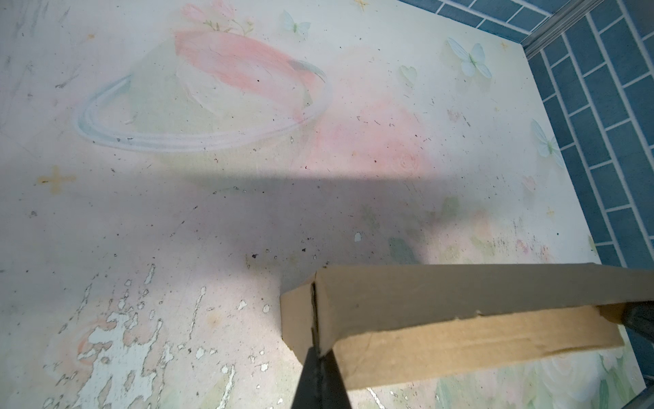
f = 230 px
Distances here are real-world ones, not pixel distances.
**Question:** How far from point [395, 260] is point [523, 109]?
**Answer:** 0.475 m

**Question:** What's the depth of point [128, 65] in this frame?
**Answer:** 0.237 m

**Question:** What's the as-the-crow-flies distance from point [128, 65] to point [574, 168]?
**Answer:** 0.844 m

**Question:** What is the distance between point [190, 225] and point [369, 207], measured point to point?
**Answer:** 0.204 m

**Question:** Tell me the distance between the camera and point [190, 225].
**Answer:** 0.222 m

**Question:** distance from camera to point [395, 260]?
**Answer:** 0.291 m

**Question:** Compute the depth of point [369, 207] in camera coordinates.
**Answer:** 0.296 m

